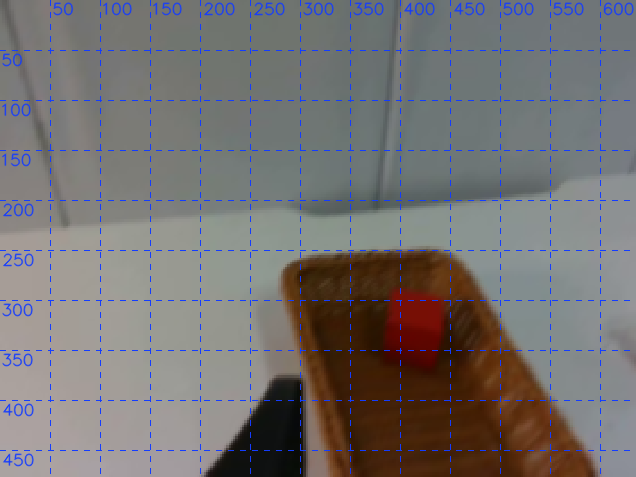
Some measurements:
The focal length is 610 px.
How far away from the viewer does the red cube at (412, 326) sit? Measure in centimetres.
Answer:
54.0
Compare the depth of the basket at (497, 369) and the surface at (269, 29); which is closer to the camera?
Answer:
basket at (497, 369)
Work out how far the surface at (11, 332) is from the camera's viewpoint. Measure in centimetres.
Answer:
61.1
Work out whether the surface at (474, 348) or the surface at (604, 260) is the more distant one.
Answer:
surface at (604, 260)
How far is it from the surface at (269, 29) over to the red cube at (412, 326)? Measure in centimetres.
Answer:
35.4
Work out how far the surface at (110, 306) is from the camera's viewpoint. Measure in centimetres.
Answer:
64.8
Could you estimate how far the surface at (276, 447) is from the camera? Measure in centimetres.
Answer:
12.0
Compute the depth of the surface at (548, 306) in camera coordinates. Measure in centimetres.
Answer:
67.3
